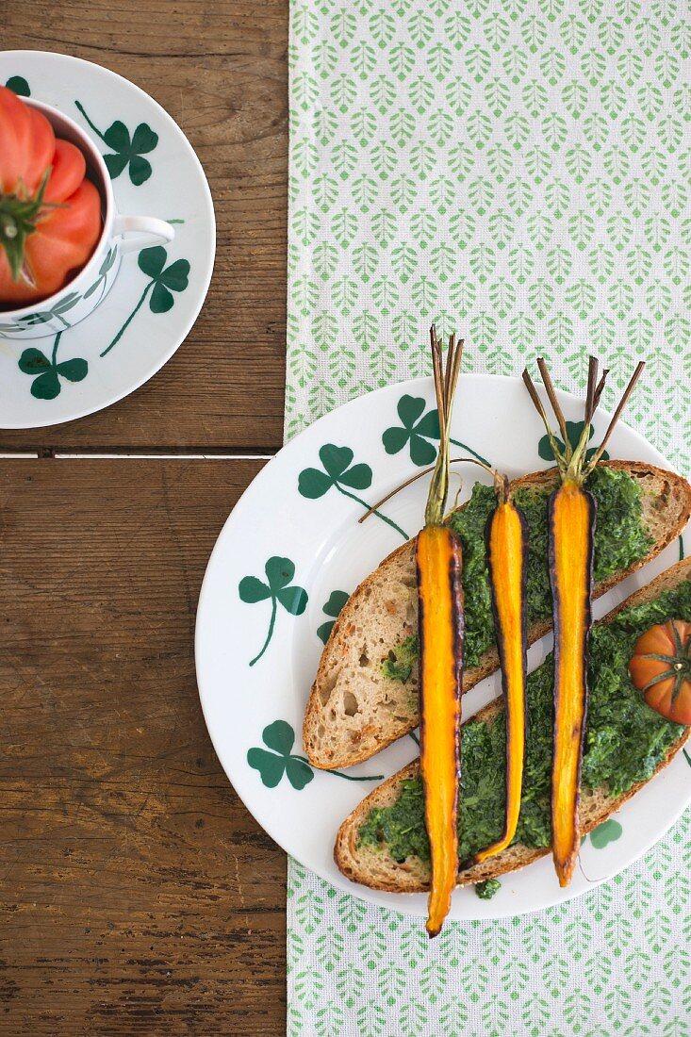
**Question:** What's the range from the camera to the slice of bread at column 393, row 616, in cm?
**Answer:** 55.3 cm

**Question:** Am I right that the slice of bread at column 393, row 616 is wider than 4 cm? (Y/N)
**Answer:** Y

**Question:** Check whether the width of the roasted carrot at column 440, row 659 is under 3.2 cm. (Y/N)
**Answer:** Y

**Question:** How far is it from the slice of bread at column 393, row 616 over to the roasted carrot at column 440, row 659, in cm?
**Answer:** 3.3 cm

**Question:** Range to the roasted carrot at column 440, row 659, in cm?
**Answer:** 53.2 cm

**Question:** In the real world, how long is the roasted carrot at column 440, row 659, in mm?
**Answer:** 262 mm

